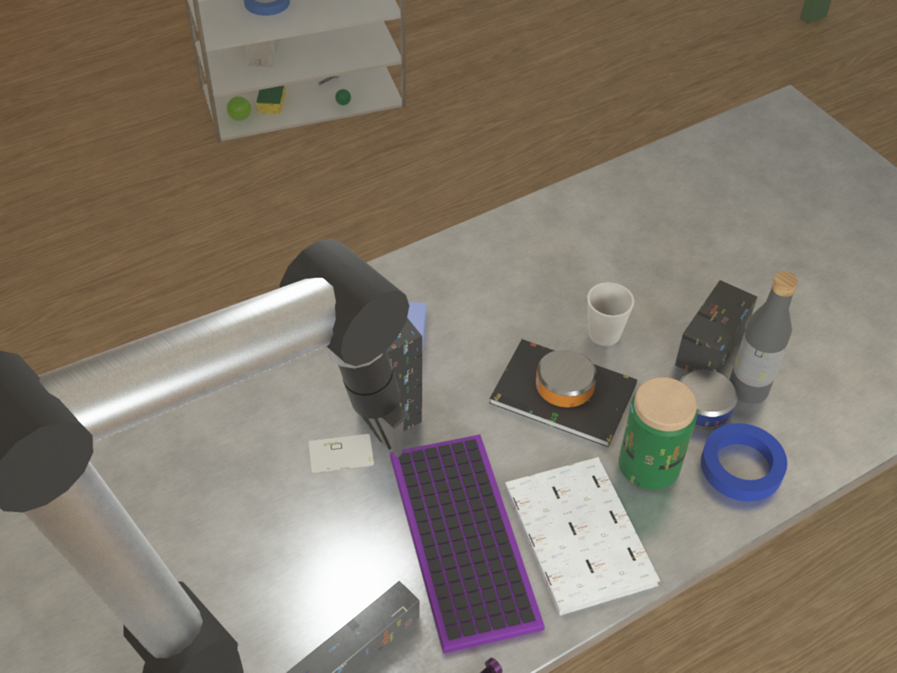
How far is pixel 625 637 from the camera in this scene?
2.15 metres

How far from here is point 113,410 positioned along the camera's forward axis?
0.95m

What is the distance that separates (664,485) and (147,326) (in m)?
1.44

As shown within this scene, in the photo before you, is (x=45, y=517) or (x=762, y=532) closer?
(x=45, y=517)

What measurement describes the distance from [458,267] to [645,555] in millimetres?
578

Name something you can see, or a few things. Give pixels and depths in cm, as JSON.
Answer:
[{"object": "can", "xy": [566, 378], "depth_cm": 165.4}, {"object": "bottle", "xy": [765, 342], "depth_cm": 159.0}]

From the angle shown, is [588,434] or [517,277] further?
[517,277]

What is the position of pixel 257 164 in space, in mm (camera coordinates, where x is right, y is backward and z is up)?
(-490, -2986, 442)

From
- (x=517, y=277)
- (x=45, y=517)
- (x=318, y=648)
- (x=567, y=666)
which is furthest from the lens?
(x=567, y=666)

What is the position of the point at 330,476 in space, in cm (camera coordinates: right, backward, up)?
(-16.2, -159.5, -19.2)

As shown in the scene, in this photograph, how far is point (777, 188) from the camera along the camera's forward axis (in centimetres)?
199.4

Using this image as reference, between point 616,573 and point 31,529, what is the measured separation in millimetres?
766

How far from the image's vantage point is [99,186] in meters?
2.92

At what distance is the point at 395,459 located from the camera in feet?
5.25

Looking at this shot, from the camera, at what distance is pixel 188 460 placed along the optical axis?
5.277ft

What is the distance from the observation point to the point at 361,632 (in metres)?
1.40

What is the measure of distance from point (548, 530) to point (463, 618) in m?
0.17

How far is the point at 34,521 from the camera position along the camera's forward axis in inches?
38.91
